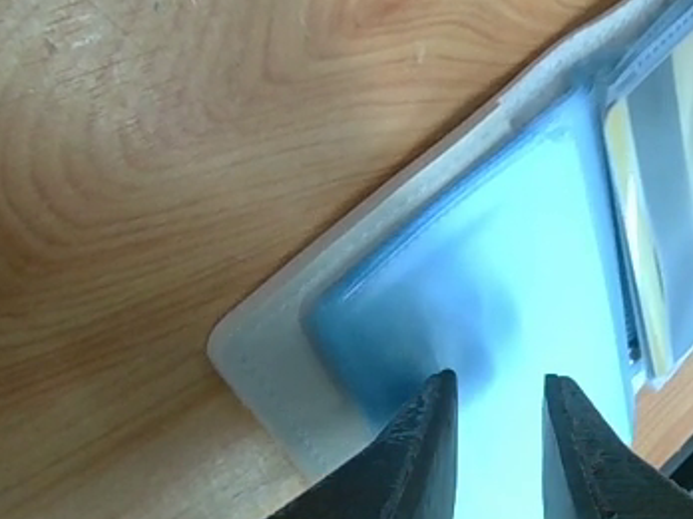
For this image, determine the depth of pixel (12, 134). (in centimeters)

approx. 9.6 cm

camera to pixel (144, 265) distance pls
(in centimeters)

approx. 11.2 cm

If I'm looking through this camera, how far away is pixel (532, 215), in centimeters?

approx. 14.7 cm

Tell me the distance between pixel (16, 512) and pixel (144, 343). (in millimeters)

approx. 26 mm

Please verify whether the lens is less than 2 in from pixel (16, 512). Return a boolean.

false

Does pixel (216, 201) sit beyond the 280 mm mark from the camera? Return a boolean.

false

